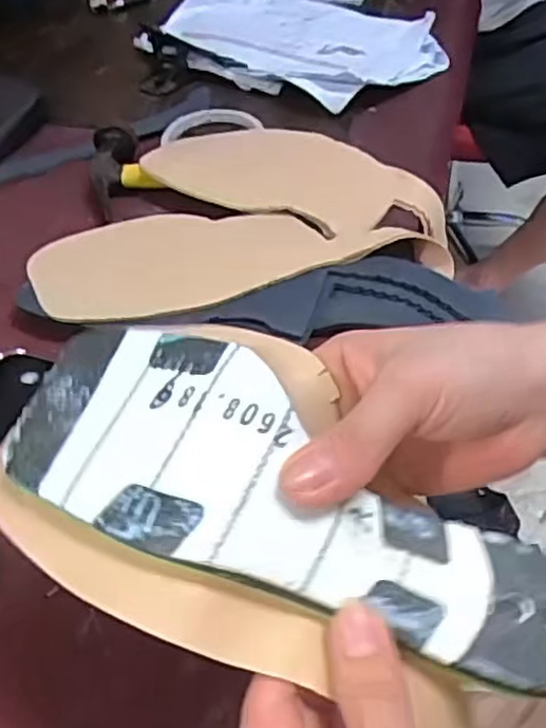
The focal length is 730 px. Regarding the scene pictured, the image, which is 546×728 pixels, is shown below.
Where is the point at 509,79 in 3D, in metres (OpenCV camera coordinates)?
(0.372, -0.445, 1.129)

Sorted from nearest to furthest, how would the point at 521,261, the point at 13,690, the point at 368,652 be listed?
the point at 368,652
the point at 13,690
the point at 521,261

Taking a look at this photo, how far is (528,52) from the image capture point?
45.95 inches

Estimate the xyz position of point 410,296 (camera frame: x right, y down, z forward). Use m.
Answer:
(0.098, -0.048, 0.512)

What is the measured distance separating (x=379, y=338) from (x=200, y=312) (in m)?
0.240

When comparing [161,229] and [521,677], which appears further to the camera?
[161,229]

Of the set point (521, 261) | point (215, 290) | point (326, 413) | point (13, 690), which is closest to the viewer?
point (326, 413)

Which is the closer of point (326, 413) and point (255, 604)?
point (255, 604)

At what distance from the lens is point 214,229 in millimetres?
568

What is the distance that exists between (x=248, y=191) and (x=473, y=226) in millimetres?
1098

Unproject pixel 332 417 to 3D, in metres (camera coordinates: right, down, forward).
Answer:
(0.023, 0.021, 0.277)

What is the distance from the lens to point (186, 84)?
30.07 inches

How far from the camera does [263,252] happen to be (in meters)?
0.562

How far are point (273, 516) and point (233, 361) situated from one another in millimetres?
60

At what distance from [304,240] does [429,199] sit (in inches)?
4.64

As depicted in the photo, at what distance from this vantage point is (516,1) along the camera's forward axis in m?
1.223

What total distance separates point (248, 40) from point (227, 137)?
22.1 cm

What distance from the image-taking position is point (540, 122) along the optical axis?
1136 millimetres

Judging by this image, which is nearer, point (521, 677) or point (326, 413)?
point (521, 677)

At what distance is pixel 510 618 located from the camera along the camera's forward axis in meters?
0.250

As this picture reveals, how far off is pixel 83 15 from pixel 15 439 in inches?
30.62

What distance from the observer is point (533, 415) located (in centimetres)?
26.2

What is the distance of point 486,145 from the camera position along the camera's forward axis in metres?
1.191
